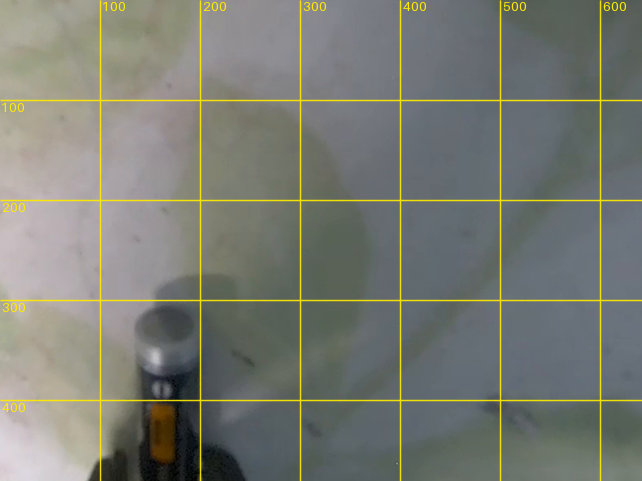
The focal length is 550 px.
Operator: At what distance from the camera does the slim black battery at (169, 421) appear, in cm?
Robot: Around 8.1cm.
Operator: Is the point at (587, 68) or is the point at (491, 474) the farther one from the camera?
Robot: The point at (491, 474) is more distant.
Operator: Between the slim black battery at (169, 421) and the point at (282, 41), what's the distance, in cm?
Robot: Straight line: 5.2cm.
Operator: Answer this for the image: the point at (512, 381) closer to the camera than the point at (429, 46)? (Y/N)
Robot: N
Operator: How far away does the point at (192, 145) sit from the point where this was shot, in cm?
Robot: Roughly 6.8cm from the viewpoint.
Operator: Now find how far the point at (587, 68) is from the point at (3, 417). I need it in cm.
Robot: Around 9.5cm, point to point.
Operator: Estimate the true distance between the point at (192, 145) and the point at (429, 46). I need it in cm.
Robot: Somewhere around 2.9cm.
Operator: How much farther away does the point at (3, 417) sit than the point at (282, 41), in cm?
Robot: About 2.3cm further away.
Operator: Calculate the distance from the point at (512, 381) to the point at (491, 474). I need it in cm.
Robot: That's roughly 1.7cm.
